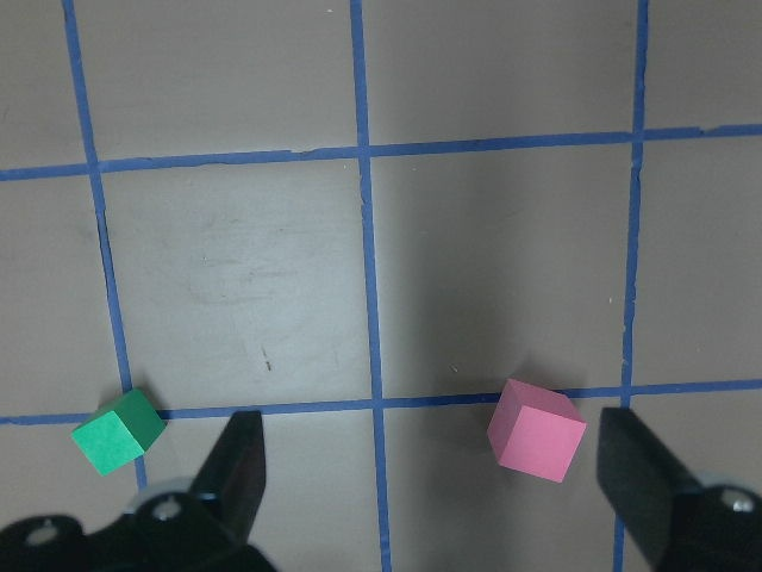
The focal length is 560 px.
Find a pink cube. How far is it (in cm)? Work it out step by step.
Pixel: (536, 429)
Opposite edges: (493, 417), (578, 445)
Size in the image = sqrt((578 - 493)^2 + (445 - 417)^2) = 89 px
Real size: about 7.8 cm
Depth = focal length * real size / size in the image = 560 * 7.8 / 89 = 49.1 cm
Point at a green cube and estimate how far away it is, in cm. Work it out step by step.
Pixel: (120, 431)
Opposite edges: (102, 408), (136, 456)
Size in the image = sqrt((136 - 102)^2 + (456 - 408)^2) = 59 px
Real size: about 5.2 cm
Depth = focal length * real size / size in the image = 560 * 5.2 / 59 = 49.4 cm
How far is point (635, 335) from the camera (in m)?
0.515
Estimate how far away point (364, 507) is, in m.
0.553
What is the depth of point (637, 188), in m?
0.486
